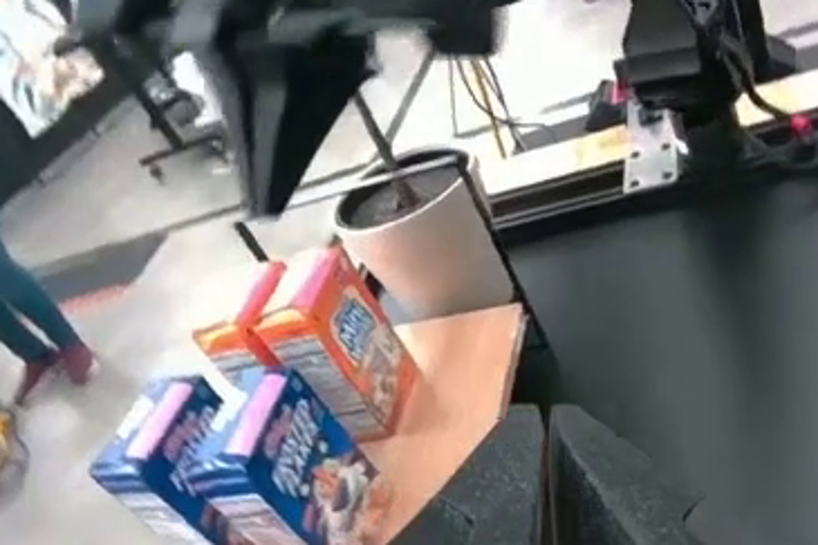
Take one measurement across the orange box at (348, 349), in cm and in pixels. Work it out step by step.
Physical size ≈ 12.9 cm
Endpoints: (285, 276), (402, 410)
Size in the image = √((402 − 285)² + (410 − 276)²) = 178 px
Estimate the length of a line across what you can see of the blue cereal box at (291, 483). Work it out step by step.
Physical size ≈ 8.3 cm
Endpoints: (237, 535), (347, 432)
Size in the image = √((347 − 237)² + (535 − 432)²) = 151 px
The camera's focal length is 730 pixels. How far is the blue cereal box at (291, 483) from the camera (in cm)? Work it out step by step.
Distance = focal length × physical size / size in the image = 730 × 8.3 / 151 = 40.1 cm
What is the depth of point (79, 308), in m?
3.428
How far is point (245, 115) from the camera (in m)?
0.302
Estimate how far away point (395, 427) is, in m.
0.519
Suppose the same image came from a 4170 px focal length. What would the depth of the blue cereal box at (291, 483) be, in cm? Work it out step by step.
Distance = focal length × physical size / size in the image = 4170 × 8.3 / 151 = 229.2 cm
